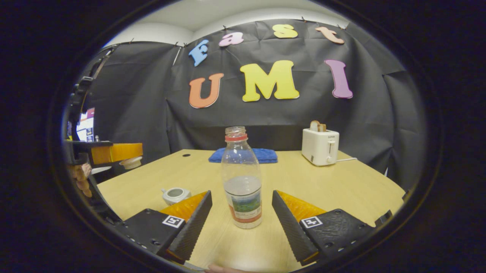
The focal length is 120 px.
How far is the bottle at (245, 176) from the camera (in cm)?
17.4
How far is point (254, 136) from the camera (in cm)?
77.7
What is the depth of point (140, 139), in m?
0.768
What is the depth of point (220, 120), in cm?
84.5
